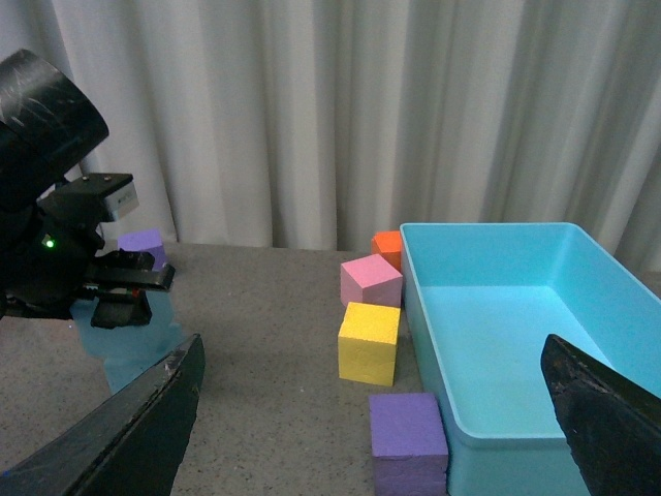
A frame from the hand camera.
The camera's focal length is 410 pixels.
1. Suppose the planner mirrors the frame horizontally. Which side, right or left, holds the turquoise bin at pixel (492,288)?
left
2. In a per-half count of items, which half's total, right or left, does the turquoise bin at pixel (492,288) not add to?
left
